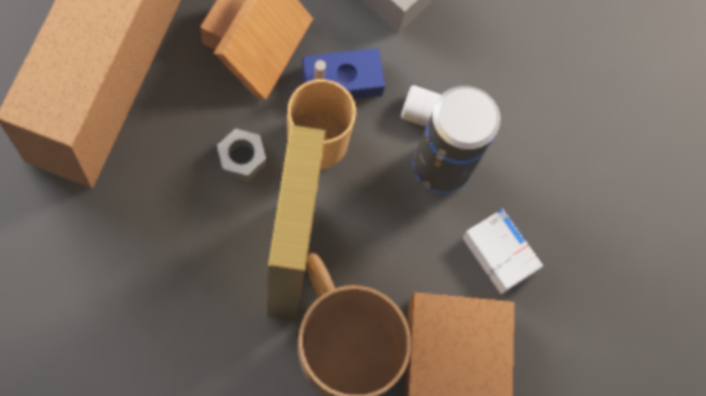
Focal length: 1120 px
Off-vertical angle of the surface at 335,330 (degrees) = 90°
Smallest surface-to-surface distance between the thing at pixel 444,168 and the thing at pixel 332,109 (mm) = 59mm
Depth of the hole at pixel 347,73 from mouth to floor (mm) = 8mm
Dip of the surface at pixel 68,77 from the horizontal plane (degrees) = 0°
